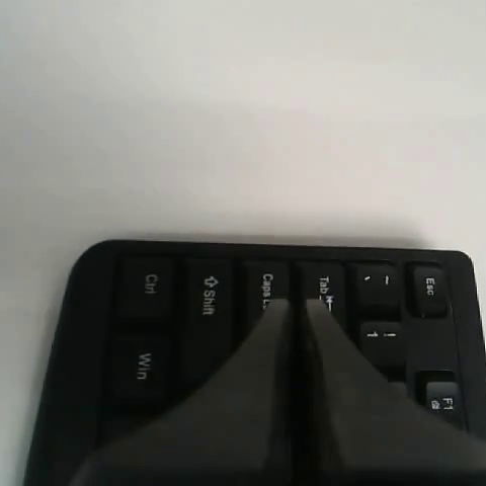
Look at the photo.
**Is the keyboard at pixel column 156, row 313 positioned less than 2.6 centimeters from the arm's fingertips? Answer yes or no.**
no

